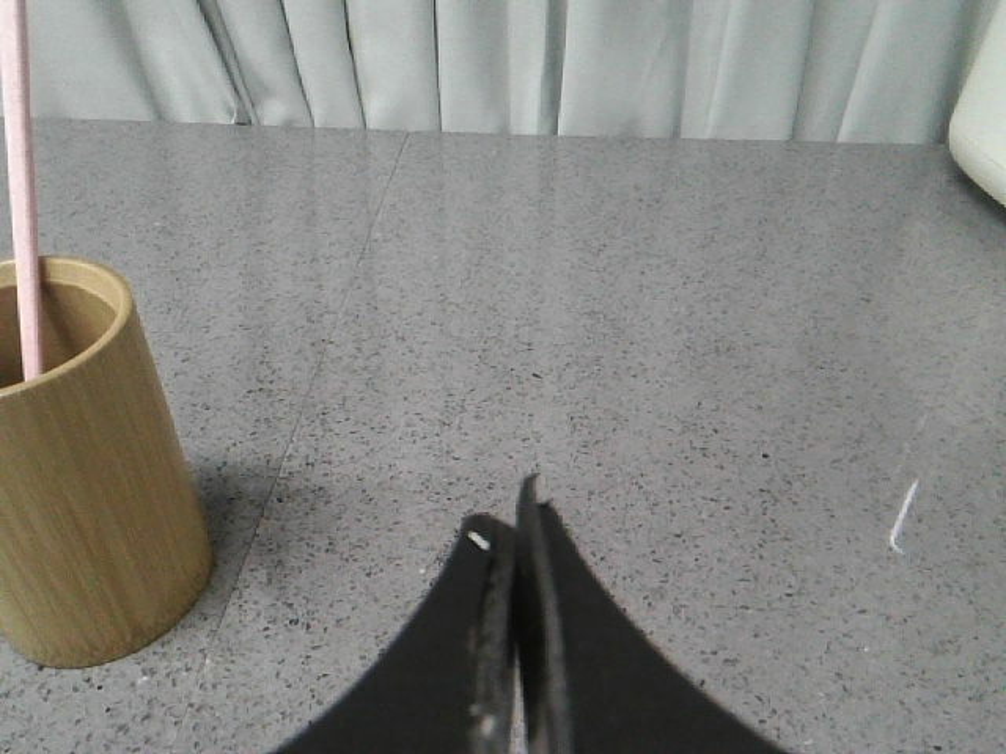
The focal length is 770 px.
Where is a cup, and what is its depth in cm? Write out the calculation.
Position in the image: (106, 556)
Edges: (106, 267), (106, 660)
Size in the image = 660 - 267 = 393 px
Real size ≈ 14.5 cm
Distance from the camera = focal length · real size / size in the image = 770 · 14.5 / 393 = 28.4 cm
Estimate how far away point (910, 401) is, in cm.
42.0
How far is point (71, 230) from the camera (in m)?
0.562
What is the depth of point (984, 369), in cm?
44.3
